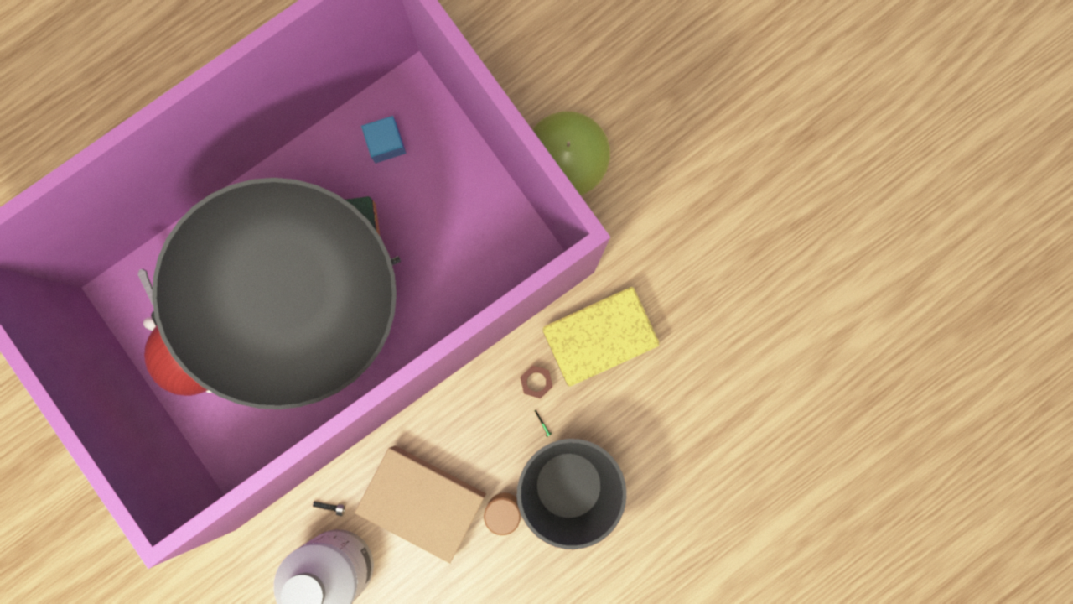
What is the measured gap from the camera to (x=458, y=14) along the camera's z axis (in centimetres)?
101.4

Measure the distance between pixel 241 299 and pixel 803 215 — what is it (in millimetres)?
483

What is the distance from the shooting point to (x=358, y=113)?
1.003 metres

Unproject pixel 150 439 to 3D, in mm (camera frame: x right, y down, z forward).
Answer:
(-303, 108, 895)

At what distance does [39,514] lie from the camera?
977mm

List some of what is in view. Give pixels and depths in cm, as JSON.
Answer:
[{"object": "bottle", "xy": [325, 570], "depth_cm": 85.1}, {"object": "cylinder", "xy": [502, 514], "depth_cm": 92.1}]

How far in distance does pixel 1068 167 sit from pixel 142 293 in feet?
2.686

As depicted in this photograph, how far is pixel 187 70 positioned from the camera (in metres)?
1.010

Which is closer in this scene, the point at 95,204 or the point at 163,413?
the point at 95,204

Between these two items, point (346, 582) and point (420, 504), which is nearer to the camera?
point (346, 582)

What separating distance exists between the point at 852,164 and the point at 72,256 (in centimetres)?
66.2

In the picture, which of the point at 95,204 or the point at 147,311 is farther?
the point at 147,311

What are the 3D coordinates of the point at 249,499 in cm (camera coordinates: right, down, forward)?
(-19.8, 13.6, 78.3)

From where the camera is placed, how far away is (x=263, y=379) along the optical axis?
2.826 feet

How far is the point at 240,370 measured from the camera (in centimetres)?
85.8

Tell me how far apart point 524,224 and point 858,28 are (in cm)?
34.5

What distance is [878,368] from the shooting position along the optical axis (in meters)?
0.987

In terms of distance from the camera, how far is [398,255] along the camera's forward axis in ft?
3.256
